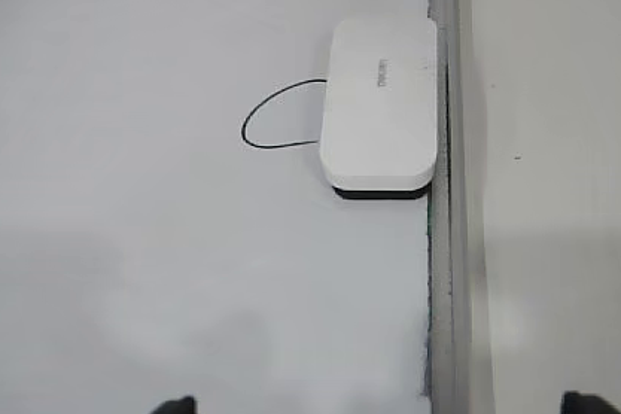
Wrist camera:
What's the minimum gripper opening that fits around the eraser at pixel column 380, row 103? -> Roughly 6.2cm.
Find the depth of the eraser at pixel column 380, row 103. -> Estimated at 39.6cm.
